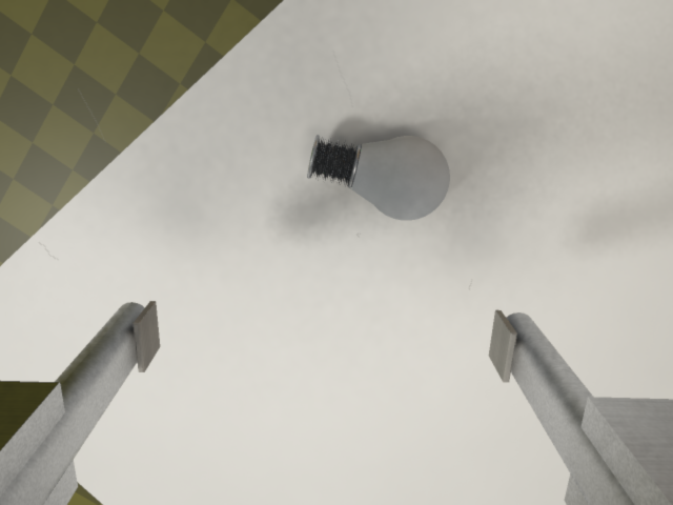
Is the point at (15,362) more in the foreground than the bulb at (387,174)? no
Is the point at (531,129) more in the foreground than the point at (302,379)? yes
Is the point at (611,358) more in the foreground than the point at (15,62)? no
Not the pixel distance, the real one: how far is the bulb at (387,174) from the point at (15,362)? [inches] Around 7.7 inches, point to point.
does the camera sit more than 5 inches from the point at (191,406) yes
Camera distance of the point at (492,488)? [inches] Roughly 10.1 inches.
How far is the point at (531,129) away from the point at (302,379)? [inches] Looks like 5.7 inches.
